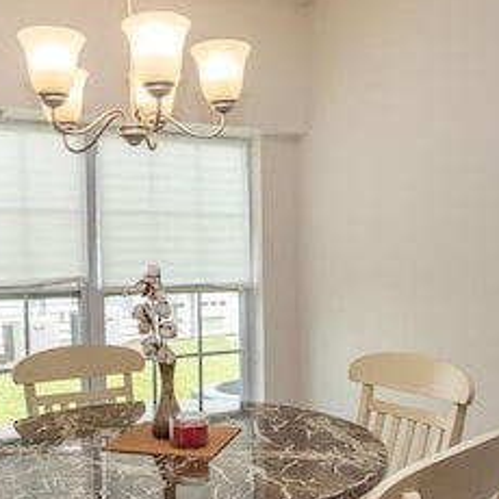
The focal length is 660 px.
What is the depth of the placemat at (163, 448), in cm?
176.8
